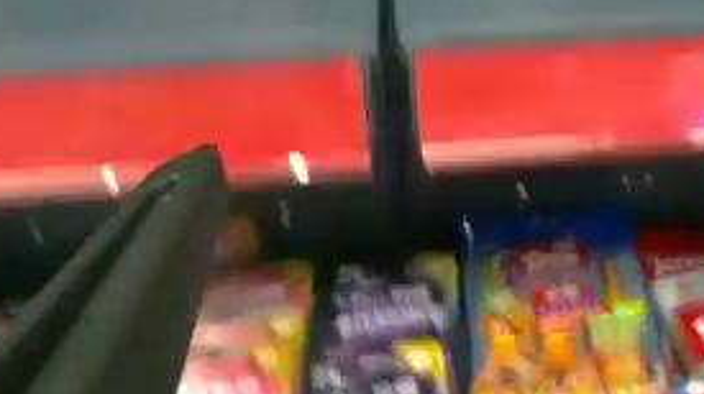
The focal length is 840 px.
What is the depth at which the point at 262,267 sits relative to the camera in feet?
2.520

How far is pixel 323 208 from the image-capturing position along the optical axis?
74.9 cm

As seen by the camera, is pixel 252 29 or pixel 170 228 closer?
pixel 170 228

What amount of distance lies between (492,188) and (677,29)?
1.508 feet

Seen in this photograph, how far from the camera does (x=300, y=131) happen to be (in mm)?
304

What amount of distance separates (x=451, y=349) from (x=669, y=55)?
433mm

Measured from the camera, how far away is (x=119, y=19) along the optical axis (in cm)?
32.4

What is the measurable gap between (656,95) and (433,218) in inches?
18.71

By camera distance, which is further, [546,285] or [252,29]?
[546,285]

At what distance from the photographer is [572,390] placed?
61.2cm

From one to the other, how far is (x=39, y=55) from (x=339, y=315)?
1.463ft

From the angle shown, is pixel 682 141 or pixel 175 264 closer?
pixel 175 264

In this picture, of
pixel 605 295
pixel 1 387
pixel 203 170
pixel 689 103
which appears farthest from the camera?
pixel 605 295

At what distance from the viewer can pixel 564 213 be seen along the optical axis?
0.745 m

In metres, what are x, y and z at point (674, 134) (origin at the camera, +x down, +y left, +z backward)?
(-0.023, -0.121, -0.295)

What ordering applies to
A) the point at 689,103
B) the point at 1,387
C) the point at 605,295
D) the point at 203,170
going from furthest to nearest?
1. the point at 605,295
2. the point at 689,103
3. the point at 203,170
4. the point at 1,387

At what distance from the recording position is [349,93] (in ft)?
0.977

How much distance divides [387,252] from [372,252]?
0.048 feet

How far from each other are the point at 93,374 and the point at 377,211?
0.665 meters

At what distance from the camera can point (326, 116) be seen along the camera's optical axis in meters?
0.301

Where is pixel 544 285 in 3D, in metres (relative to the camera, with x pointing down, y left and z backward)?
(0.075, -0.164, -0.683)

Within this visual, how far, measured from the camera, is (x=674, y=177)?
73.7cm

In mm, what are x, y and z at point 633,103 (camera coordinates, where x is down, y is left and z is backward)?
(-34, -103, -291)
